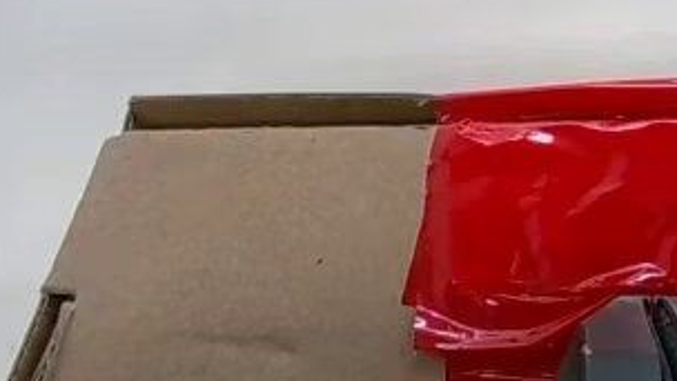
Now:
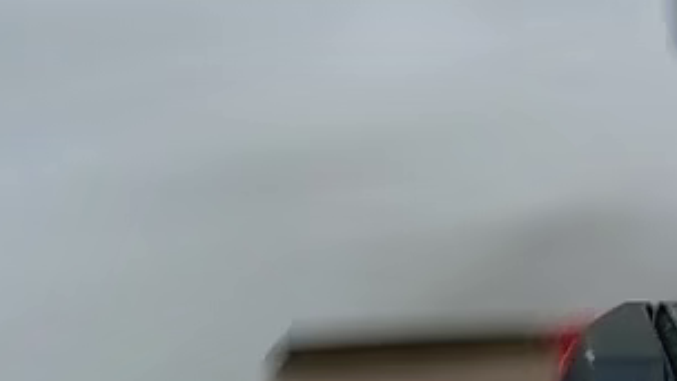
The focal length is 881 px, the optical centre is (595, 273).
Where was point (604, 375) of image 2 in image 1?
on the gripper
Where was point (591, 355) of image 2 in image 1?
on the gripper
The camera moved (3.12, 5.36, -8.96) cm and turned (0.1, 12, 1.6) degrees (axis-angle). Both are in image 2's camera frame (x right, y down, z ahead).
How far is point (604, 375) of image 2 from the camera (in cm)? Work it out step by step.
In image 1: it moves with the camera, so can't triangulate
Depth by eye ≈ 7.3 cm
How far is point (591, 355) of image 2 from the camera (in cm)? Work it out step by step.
In image 1: it moves with the camera, so can't triangulate
Depth by eye ≈ 7.6 cm
